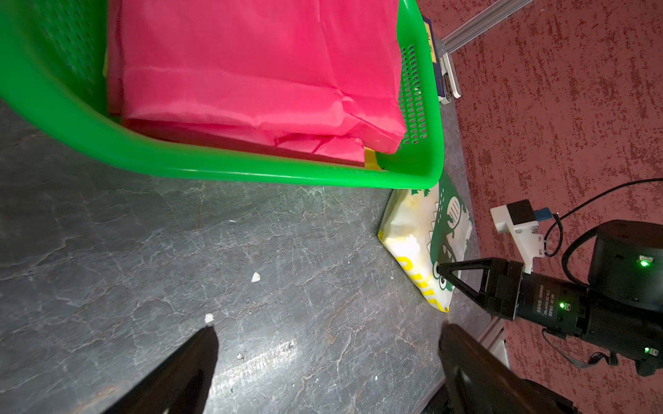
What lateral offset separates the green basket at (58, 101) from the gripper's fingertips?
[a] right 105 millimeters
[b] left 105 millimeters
b
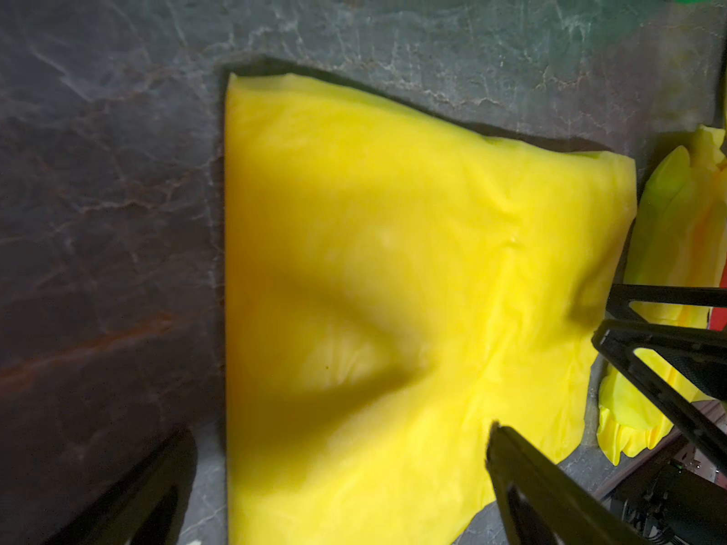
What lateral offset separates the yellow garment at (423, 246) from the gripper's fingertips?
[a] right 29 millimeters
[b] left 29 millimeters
a
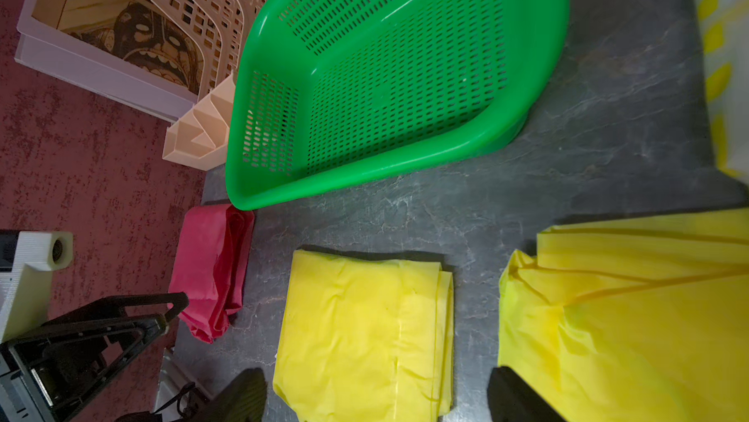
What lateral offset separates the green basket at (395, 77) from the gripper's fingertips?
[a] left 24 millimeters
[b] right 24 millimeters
b
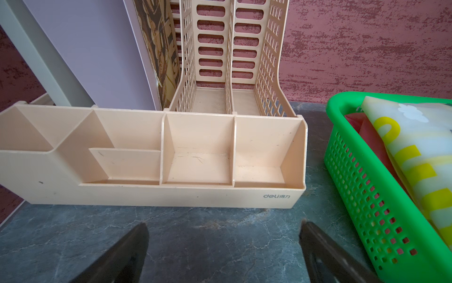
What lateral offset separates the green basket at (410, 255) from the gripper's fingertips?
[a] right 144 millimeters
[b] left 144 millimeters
a
